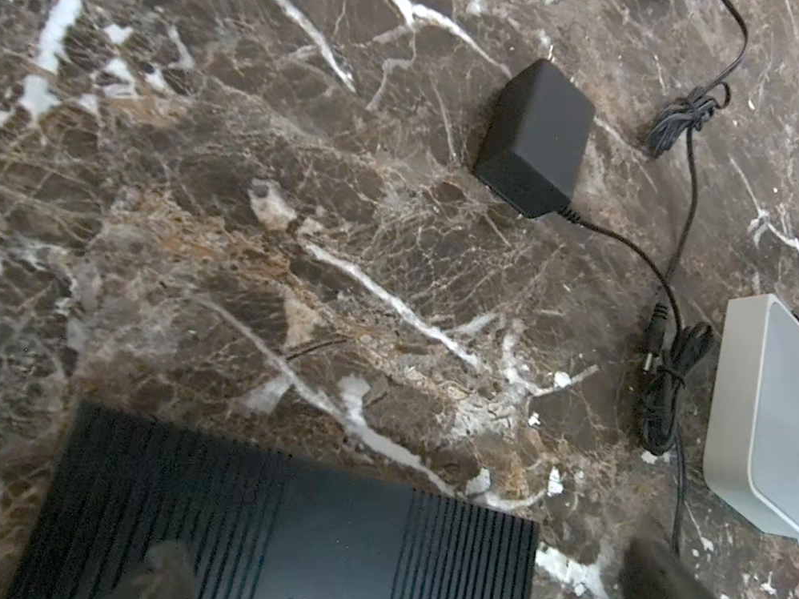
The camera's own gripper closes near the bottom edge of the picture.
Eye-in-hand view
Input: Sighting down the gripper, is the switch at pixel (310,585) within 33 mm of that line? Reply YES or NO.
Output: NO.
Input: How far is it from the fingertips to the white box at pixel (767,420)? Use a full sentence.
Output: The straight-line distance between the gripper tips and the white box at pixel (767,420) is 252 mm.
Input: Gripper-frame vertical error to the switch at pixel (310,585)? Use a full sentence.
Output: The up/down offset of the switch at pixel (310,585) from the tool axis, in the gripper frame, is 40 mm down.
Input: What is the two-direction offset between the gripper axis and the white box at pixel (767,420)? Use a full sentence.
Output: In gripper coordinates, pointing the fingers straight at the white box at pixel (767,420) calls for a shift of 183 mm to the right and 96 mm down.
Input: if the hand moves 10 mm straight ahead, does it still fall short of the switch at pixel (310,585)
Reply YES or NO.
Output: YES.
